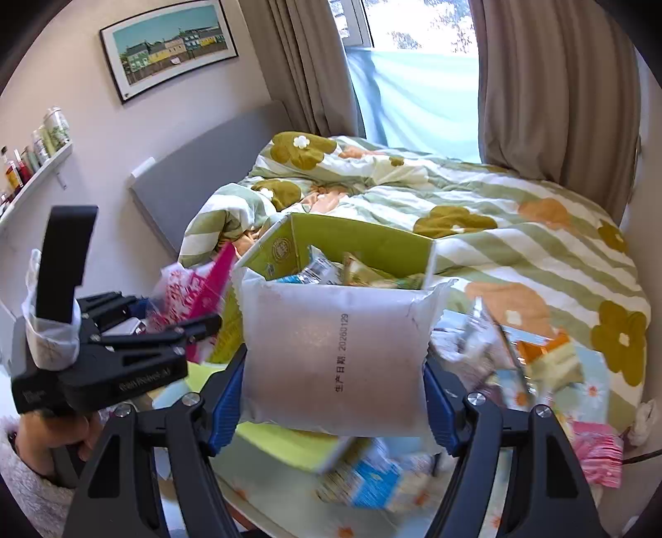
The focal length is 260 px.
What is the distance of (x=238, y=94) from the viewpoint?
49.16 inches

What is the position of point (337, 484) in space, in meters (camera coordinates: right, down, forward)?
(0.007, 0.226, 0.216)

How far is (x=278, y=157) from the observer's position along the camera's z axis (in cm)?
115.3

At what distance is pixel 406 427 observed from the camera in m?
0.097

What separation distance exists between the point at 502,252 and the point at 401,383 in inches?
30.18

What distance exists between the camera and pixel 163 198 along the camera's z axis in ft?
3.372

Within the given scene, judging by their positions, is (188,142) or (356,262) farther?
(188,142)

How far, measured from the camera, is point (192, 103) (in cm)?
103.6

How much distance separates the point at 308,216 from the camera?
43.2 centimetres

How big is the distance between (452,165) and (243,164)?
44.53 inches

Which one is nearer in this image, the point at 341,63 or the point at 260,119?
the point at 341,63

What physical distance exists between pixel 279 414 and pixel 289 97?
1.857m

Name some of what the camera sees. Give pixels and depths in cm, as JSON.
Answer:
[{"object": "frosted white snack pack", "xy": [335, 356], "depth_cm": 9.9}, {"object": "floral quilt", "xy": [497, 207], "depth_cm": 81.2}]

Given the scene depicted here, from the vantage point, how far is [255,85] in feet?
4.344

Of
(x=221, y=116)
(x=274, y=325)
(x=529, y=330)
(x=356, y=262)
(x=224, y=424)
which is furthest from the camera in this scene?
(x=221, y=116)

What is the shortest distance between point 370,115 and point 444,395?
1810 mm

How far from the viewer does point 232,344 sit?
0.366m

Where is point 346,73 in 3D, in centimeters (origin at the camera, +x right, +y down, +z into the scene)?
(8.8, -122.4, 113.3)
